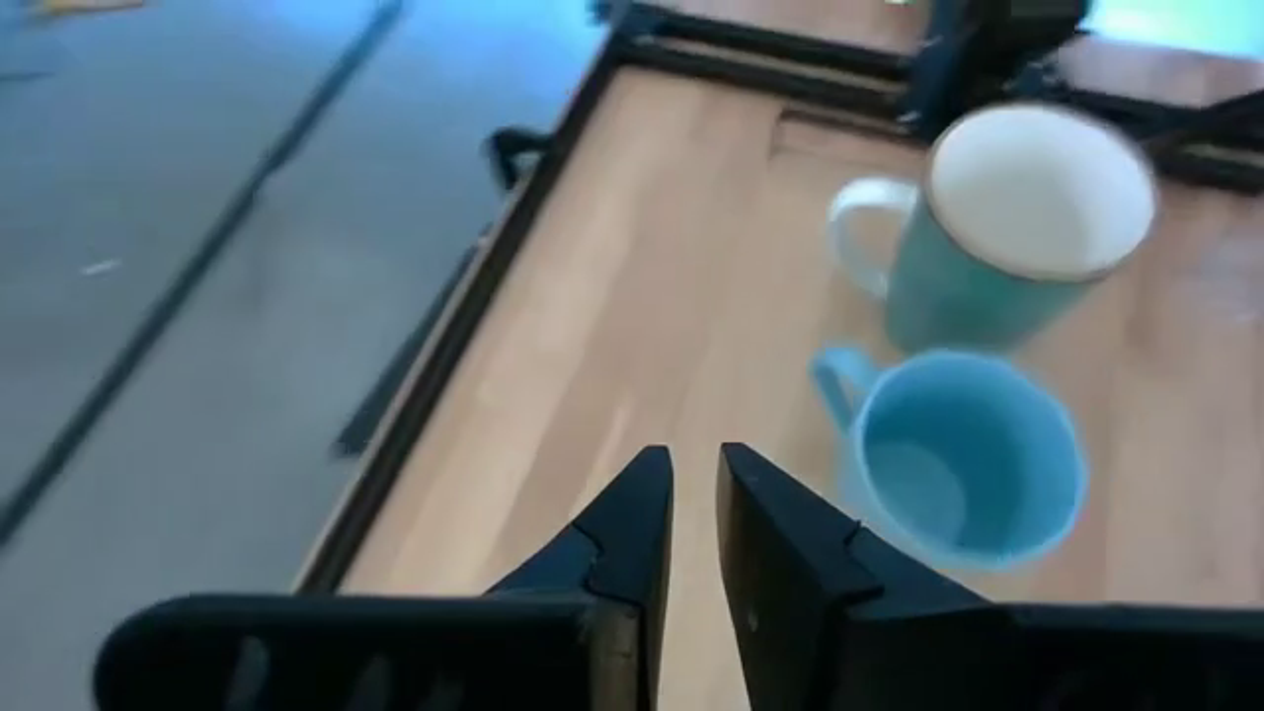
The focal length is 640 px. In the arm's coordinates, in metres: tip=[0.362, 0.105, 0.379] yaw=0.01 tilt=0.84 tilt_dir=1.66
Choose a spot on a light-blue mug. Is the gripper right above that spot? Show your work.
Light-blue mug: pixel (919, 486)
Spot straight below the gripper: (700, 643)
Gap right in the picture ≈ 0.120 m
Gap up in the picture ≈ 0.065 m
Picture right, in the arm's axes = (cos(yaw), sin(yaw)) = (cos(0.01), sin(0.01)) = (1.000, 0.010)
Picture up, in the arm's axes = (-sin(yaw), cos(yaw)) = (-0.010, 1.000)
Move = gap right * picture right + gap up * picture up = 0.120 * (1.000, 0.010) + 0.065 * (-0.010, 1.000) = (0.119, 0.066) m
New position = tip + move = (0.362, 0.105) + (0.119, 0.066) = (0.481, 0.171) m
Length of the move = sqrt(0.119^2 + 0.066^2) = 0.136 m
Lined up (within 0.02 m)? 0.136 >= 0.02, so no
